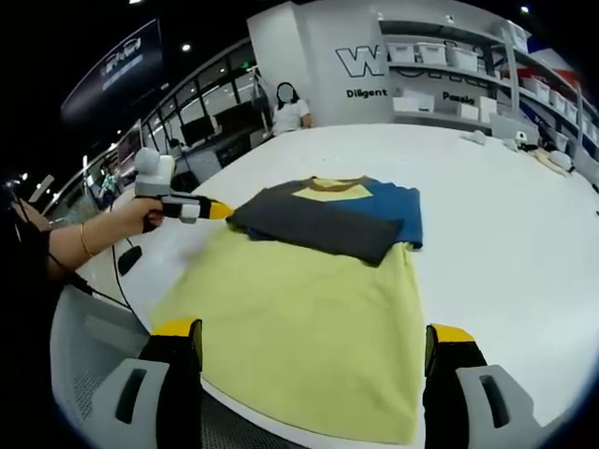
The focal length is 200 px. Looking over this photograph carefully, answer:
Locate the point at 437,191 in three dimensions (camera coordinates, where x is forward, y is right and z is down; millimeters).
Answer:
(331, 254, -86)

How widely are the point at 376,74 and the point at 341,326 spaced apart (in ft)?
9.106

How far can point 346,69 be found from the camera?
6.105 feet

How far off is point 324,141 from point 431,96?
191.6cm

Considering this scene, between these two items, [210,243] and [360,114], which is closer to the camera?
[210,243]

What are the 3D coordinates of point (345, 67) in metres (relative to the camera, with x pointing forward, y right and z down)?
(1.846, 0.453, -2.150)

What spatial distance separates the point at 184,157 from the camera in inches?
81.10

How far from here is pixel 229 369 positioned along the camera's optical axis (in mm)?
162

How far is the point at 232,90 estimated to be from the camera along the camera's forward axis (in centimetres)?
283.2

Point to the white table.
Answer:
(504, 233)

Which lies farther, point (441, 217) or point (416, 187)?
point (416, 187)

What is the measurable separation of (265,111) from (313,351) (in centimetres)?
278.0

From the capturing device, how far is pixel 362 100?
209.3 centimetres

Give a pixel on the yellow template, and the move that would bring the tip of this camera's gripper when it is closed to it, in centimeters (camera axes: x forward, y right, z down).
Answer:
[299, 323], offset (6.8, -2.3, 3.9)

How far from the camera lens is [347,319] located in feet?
0.614

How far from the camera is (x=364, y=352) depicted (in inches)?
6.16

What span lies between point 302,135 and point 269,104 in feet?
5.747

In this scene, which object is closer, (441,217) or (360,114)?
(441,217)

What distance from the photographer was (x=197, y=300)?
244 mm
